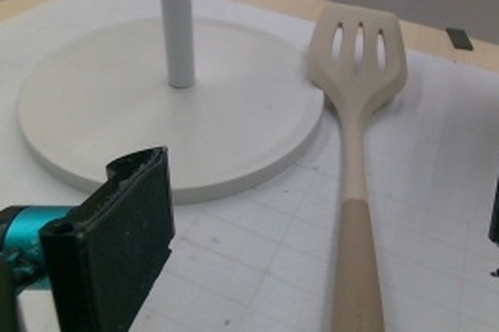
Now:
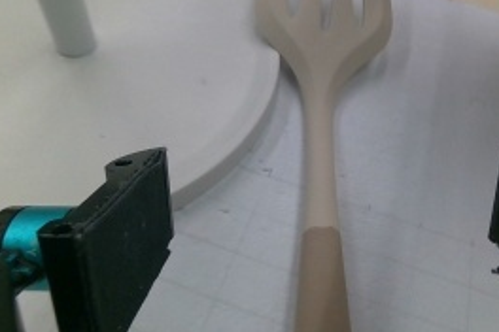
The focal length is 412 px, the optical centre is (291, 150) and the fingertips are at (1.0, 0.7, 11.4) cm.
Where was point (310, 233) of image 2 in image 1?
[347, 204]
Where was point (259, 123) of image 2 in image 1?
[310, 136]
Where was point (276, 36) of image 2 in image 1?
[322, 79]
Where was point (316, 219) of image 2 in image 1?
[351, 197]
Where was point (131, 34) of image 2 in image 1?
[218, 76]
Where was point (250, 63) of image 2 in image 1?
[303, 97]
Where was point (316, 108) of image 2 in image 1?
[351, 128]
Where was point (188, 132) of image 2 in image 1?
[257, 140]
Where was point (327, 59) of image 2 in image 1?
[359, 95]
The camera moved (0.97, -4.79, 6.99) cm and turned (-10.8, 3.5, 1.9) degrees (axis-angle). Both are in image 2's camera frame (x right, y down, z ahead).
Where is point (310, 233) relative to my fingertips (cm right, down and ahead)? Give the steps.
Match in image 1: (347, 204)
Lens distortion: small
Without the rotation = (347, 204) rotated by (10.8, -3.5, -1.9) degrees = (322, 124)
Disparity in y = 124 − 233 = -109 px
Pixels from centre = 124 − 150 = -26 px
Depth = (focal length × move down − pixels from centre × move ahead) ÷ disparity = (412 × (-4.79) − (-26) × 6.99) ÷ (-109) = (-1973.48 − (-181.74)) ÷ (-109) = -1791.74 ÷ (-109) = 16.4 cm
Right of the camera = (x − centre x) × depth ÷ focal length = (310 − 291) × 16.4 ÷ 412 = 0.8 cm
Down from the camera = (y − centre y) × depth ÷ focal length = (233 − 150) × 16.4 ÷ 412 = 3.3 cm
Offset = (right, down, depth) − fingertips = (0.8, 3.3, 16.4) − (1.0, 0.7, 11.4) = (-0.2, 2.6, 5.0) cm
Would closing now pinch that exact spot? no
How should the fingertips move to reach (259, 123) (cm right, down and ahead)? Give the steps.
Match in image 1: (310, 136)
Lens distortion: small
Without the rotation = (310, 136) rotated by (10.8, -3.5, -1.9) degrees = (283, 57)
Disparity in y = 57 − 123 = -66 px
Pixels from centre = 57 − 150 = -93 px
Depth = (focal length × move down − pixels from centre × move ahead) ÷ disparity = (412 × (-4.79) − (-93) × 6.99) ÷ (-66) = (-1973.48 − (-650.07)) ÷ (-66) = -1323.41 ÷ (-66) = 20.1 cm
Right of the camera = (x − centre x) × depth ÷ focal length = (259 − 291) × 20.1 ÷ 412 = -1.6 cm
Down from the camera = (y − centre y) × depth ÷ focal length = (123 − 150) × 20.1 ÷ 412 = -1.3 cm
Offset = (right, down, depth) − fingertips = (-1.6, -1.3, 20.1) − (1.0, 0.7, 11.4) = (-2.6, -2.0, 8.7) cm
Would closing now pinch that exact spot? no
